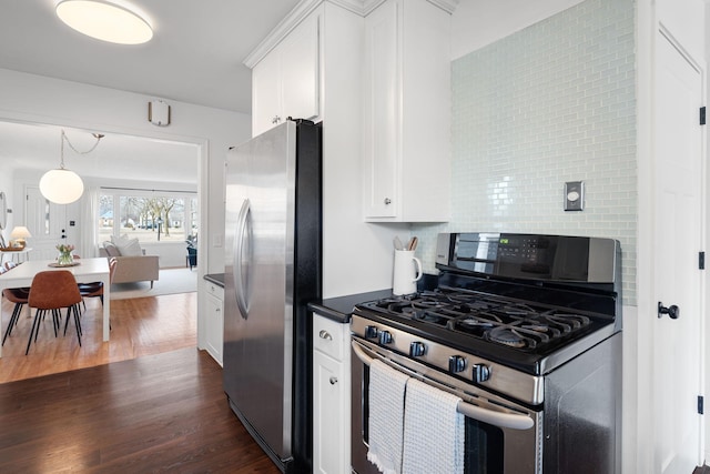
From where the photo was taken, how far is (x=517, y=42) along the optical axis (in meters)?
1.71

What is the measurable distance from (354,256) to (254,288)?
1.82 ft

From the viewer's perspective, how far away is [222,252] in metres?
3.68

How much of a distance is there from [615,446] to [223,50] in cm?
297

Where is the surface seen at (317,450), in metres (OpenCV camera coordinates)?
(-0.17, 1.00, 1.71)

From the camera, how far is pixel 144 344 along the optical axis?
375 centimetres

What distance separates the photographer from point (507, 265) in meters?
1.66

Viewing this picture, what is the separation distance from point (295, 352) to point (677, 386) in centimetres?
170

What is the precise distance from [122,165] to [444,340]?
8.14m

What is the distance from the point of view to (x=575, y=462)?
109 cm

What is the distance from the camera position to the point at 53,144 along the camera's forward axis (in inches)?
220

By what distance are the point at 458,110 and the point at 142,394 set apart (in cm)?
284

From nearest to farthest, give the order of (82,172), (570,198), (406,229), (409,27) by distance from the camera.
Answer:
(570,198) < (409,27) < (406,229) < (82,172)

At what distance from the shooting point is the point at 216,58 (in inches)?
102

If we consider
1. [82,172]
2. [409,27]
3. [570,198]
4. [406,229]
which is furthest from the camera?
[82,172]

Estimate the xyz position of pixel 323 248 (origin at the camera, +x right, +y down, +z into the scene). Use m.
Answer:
(-0.16, 0.06, 1.84)

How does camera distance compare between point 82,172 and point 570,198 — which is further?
point 82,172

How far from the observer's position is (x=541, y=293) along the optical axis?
5.09 feet

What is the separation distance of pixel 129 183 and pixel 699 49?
10.7 meters

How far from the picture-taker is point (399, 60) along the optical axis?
5.90 feet

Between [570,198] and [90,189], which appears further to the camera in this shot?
[90,189]

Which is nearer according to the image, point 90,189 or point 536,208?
point 536,208

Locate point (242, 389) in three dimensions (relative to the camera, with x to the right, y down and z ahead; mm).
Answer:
(-655, 885, 2123)
